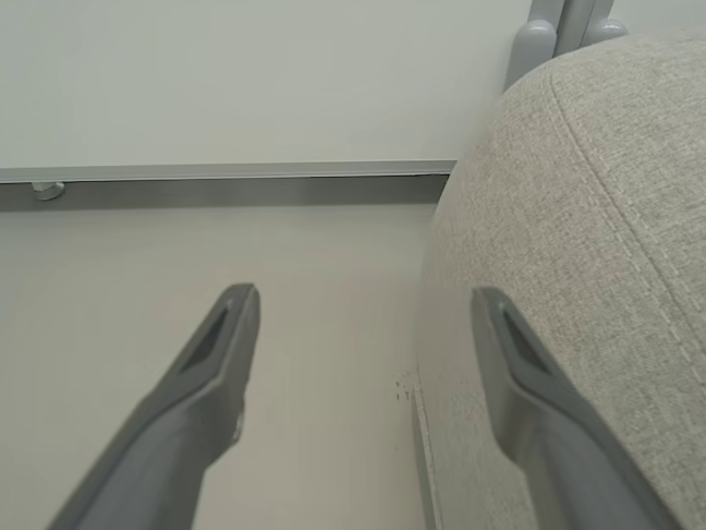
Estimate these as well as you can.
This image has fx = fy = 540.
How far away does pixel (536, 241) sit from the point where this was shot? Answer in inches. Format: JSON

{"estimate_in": 7.8}

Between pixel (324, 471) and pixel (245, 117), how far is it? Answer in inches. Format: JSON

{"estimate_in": 13.3}

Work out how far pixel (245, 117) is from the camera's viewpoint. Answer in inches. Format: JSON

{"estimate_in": 20.8}

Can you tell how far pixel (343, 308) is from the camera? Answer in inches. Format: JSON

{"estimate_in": 20.9}

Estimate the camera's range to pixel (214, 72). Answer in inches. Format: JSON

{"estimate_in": 19.4}

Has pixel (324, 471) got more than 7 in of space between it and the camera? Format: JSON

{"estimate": true}

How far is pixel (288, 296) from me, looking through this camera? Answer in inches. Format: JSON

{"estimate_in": 21.2}

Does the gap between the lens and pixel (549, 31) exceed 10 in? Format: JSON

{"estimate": true}

